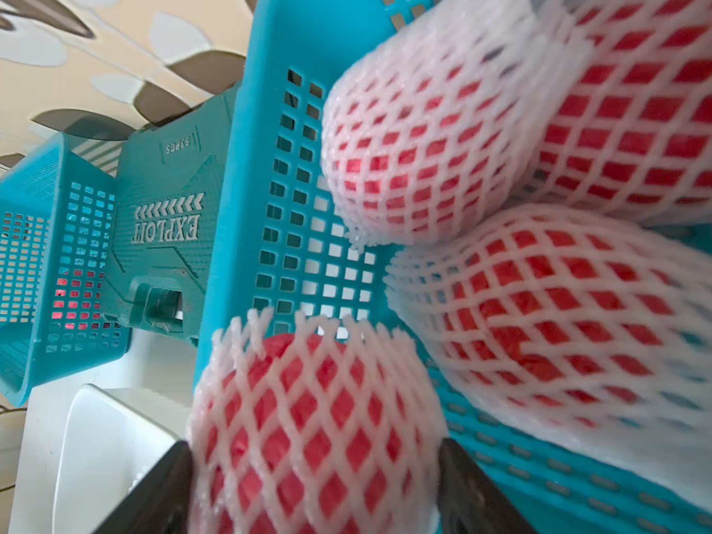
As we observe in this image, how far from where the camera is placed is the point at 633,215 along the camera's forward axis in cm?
12.5

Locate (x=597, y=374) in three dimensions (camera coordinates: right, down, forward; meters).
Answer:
(0.067, 0.028, 0.109)

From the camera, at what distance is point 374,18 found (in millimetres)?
165

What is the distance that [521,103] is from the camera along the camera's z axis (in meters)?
0.109

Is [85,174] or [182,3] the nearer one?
[182,3]

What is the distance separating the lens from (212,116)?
0.249 meters

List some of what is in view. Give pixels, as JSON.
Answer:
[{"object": "netted apple", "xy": [310, 389]}]

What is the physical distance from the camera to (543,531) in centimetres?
15.5

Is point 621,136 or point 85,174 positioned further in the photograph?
point 85,174

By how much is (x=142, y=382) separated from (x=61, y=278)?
0.133m

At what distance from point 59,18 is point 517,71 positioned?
11.58 inches

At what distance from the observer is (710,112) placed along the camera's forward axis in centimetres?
10.3

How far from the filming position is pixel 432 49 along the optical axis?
11.1 centimetres

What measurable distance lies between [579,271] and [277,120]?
0.128 metres

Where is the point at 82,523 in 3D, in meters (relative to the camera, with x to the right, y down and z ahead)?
(-0.277, 0.242, 0.315)

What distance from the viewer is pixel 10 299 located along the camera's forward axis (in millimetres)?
497

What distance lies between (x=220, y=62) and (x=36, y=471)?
2.275 feet

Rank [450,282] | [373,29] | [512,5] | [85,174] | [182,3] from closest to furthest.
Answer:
[512,5] → [450,282] → [373,29] → [182,3] → [85,174]
